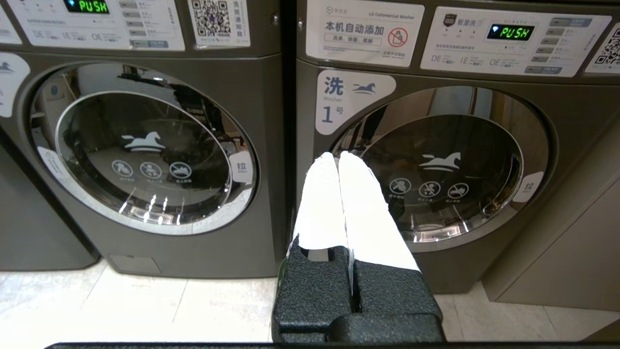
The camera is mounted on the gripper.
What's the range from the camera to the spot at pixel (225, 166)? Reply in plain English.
Looking through the camera, the spot at pixel (225, 166) is about 80.5 centimeters away.
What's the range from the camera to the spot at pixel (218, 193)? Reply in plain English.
Looking through the camera, the spot at pixel (218, 193) is about 87.6 centimeters away.
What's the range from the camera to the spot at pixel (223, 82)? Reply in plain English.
Looking through the camera, the spot at pixel (223, 82) is about 63.5 centimeters away.
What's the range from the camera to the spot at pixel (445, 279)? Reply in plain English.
Looking through the camera, the spot at pixel (445, 279) is about 109.9 centimeters away.
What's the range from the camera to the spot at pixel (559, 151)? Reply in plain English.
Looking through the camera, the spot at pixel (559, 151) is about 71.0 centimeters away.
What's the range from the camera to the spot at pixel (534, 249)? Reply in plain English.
Looking through the camera, the spot at pixel (534, 249) is about 99.3 centimeters away.
